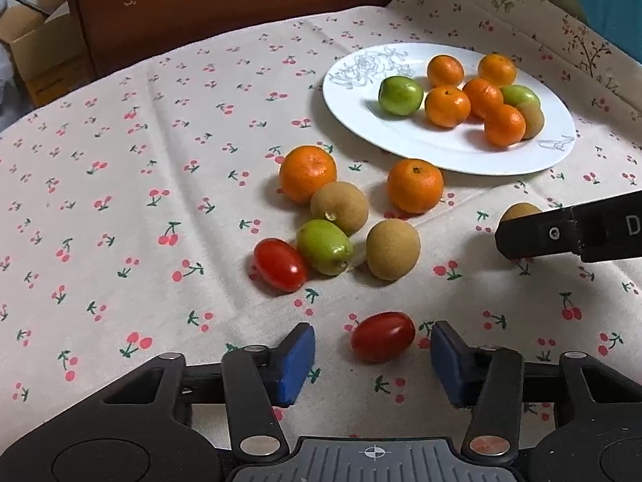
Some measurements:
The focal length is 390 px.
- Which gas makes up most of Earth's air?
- Nitrogen
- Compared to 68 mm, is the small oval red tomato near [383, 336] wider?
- nope
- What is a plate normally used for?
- Serving or holding food
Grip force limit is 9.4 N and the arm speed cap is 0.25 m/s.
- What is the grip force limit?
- 9.4 N
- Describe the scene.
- A table covered with a pale cloth printed with small red cherries holds several small fruits, including orange, green, brown and red ones. Some of the fruit sits on a white plate at the back, and the rest lies on the cloth. Black gripper parts reach in from the bottom and the right.
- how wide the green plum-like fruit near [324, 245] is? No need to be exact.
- roughly 29 mm
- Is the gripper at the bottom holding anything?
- No, a red fruit is between its open fingers
